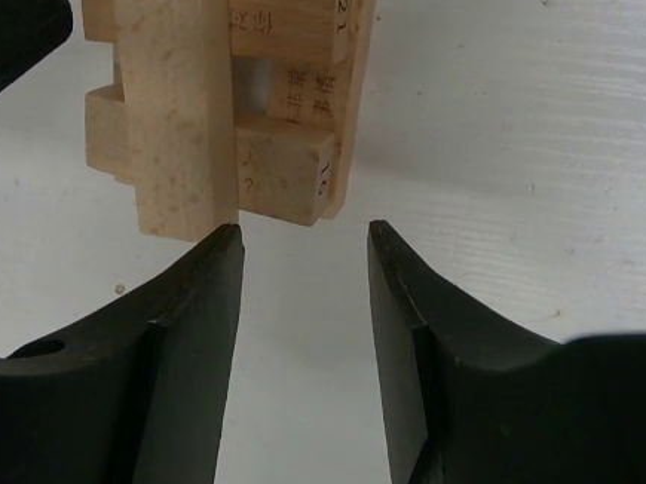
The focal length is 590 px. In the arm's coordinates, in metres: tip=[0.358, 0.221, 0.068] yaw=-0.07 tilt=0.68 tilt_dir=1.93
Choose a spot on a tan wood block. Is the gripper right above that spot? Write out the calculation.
Tan wood block: pixel (100, 27)
Spot straight below the gripper: (325, 212)
Error right in the picture ≈ -0.063 m
Error up in the picture ≈ 0.052 m
Picture right, in the arm's axes = (cos(yaw), sin(yaw)) = (cos(-0.07), sin(-0.07)) = (0.998, -0.070)
Picture up, in the arm's axes = (-sin(yaw), cos(yaw)) = (0.070, 0.998)
Move = error right × picture right + error up × picture up = -0.063 × (0.998, -0.070) + 0.052 × (0.070, 0.998) = (-0.059, 0.056) m
Target = tip + move = (0.358, 0.221) + (-0.059, 0.056) = (0.299, 0.277) m
Length of the move = √((-0.059)² + 0.056²) = 0.081 m
Lined up (within 0.02 m)? 0.081 ≥ 0.02, so no
